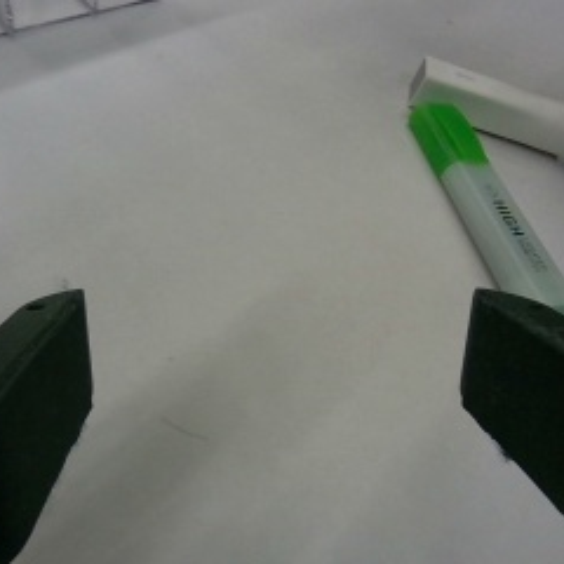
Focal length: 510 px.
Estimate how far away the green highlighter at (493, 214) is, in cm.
21.7
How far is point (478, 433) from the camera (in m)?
0.17
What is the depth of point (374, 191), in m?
0.22
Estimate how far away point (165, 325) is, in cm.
16.3
